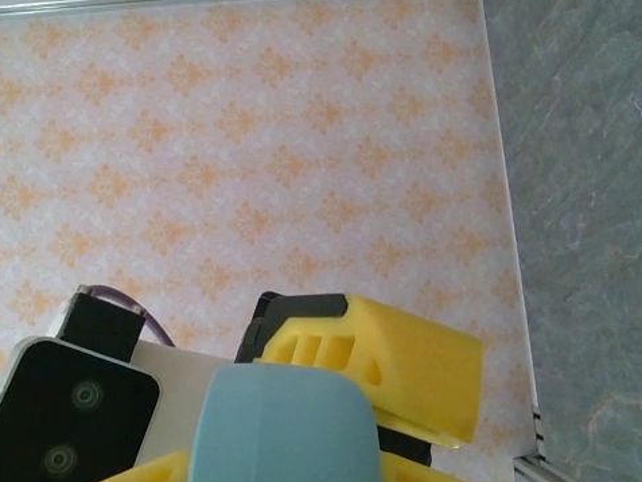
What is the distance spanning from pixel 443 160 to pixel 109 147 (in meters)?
0.48

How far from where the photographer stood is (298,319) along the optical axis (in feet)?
0.45

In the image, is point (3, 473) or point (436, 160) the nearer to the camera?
point (3, 473)

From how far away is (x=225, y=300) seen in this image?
28.53 inches

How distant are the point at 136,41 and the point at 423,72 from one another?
0.41 meters

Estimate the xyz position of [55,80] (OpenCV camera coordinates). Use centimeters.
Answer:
(-36.1, -21.9, 70.4)

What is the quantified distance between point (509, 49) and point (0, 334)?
751mm

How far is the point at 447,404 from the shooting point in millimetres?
108

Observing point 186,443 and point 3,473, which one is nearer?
point 3,473

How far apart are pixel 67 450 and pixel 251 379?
0.09 m

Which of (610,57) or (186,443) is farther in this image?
(610,57)

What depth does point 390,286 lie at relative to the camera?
2.517 ft

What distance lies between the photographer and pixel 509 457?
783mm

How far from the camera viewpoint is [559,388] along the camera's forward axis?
0.65 metres

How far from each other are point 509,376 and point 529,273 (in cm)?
19.0

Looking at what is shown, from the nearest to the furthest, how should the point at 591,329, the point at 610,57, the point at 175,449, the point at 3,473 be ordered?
the point at 3,473 → the point at 175,449 → the point at 610,57 → the point at 591,329

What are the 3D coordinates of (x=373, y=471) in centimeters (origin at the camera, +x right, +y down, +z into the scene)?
(0.8, 3.4, 7.5)

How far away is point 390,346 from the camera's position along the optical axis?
0.11 metres

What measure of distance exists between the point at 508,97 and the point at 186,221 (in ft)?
1.48

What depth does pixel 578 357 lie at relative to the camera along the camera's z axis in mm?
607

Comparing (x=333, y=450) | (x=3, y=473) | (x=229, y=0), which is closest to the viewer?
(x=333, y=450)

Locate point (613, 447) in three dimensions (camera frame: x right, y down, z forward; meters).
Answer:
(0.312, 0.221, 0.565)

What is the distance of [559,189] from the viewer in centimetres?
60.8
